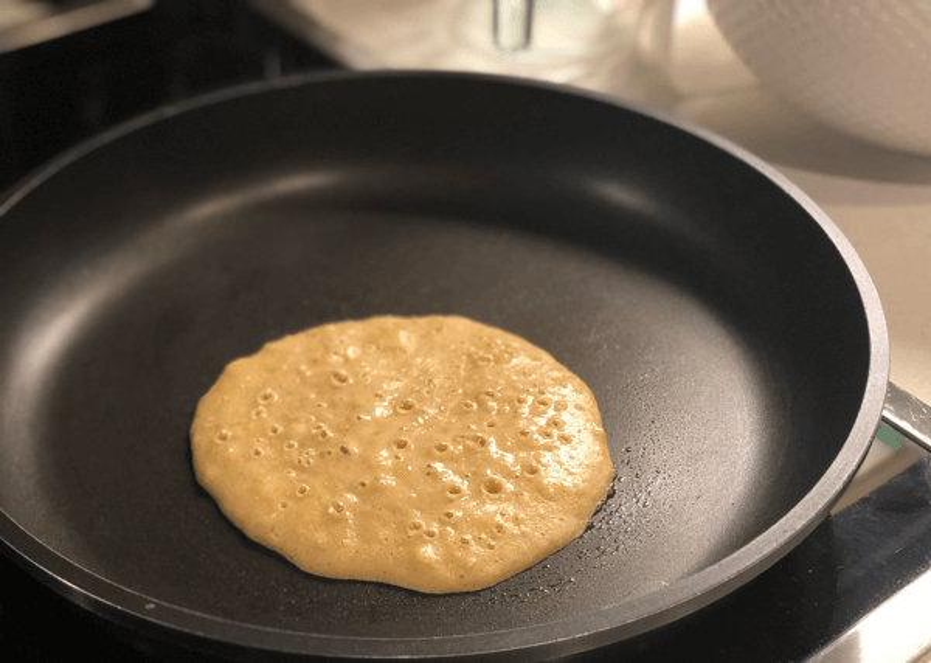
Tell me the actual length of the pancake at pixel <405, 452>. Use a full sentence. The longest measurement of the pancake at pixel <405, 452> is around 12.8 centimetres.
